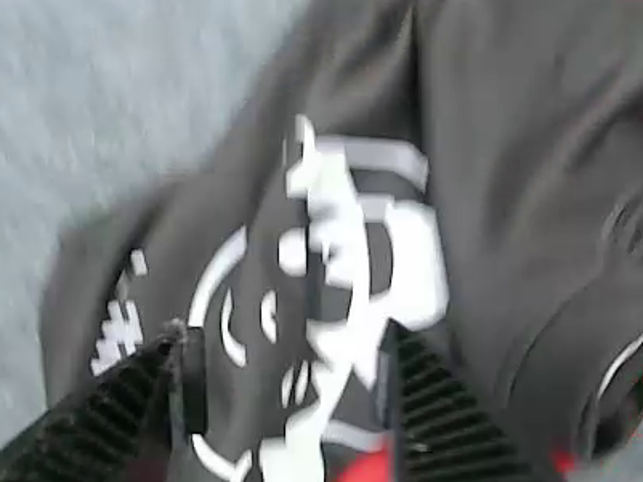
camera-to-spot at pixel (66, 252) distance	24.5 centimetres
farthest of the spot at pixel (172, 72) and the spot at pixel (143, 409)	the spot at pixel (172, 72)
the spot at pixel (18, 329) range from camera	24.5 centimetres
